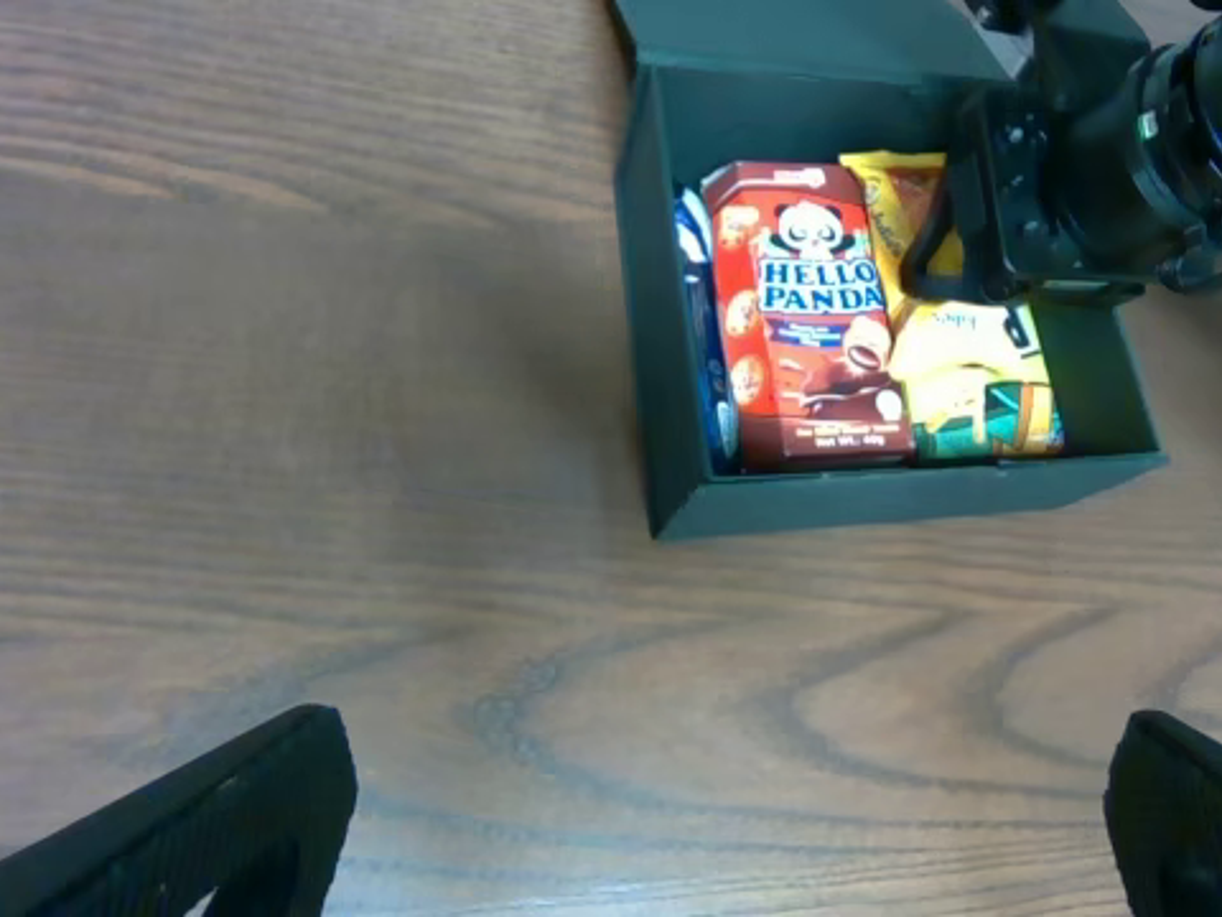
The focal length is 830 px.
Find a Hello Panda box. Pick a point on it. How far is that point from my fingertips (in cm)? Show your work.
Where the fingertips would meet: pixel (716, 753), depth ≈ 9.5 cm
Hello Panda box: pixel (795, 268), depth ≈ 35.7 cm
Ahead = object depth - fingertip depth = 35.7 - 9.5 = 26.2 cm
Right of the fingertips ≈ 3.1 cm
Down from the fingertips ≈ -11.6 cm
Straight-line distance = sqrt(ahead^2 + right^2 + down^2) = sqrt(26.2^2 + 3.1^2 + (-11.6)^2) = 28.8 cm
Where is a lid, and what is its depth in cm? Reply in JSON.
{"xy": [884, 39], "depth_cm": 39.5}
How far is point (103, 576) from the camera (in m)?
0.29
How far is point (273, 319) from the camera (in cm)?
34.0
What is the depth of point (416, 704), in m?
0.31
